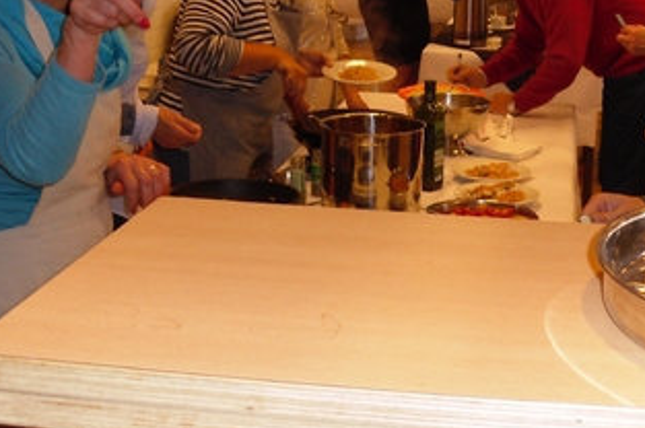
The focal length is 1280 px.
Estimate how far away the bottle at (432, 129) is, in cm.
332.1
